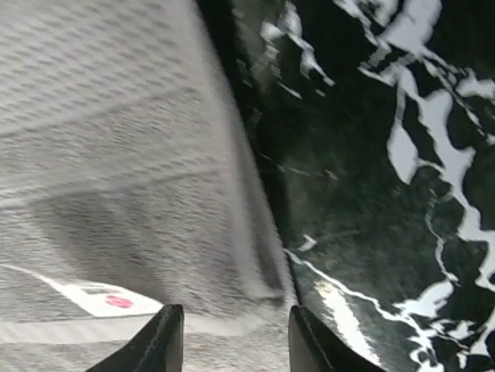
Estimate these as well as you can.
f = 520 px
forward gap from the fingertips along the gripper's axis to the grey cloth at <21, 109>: 0.045 metres
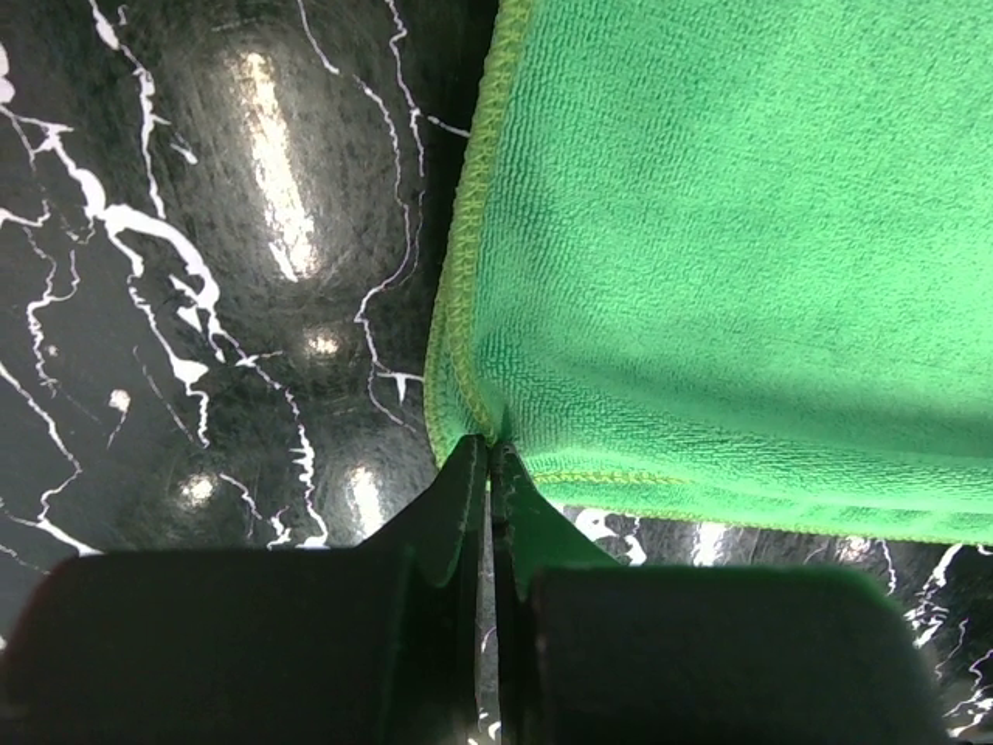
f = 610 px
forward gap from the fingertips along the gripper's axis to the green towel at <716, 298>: 0.024 metres
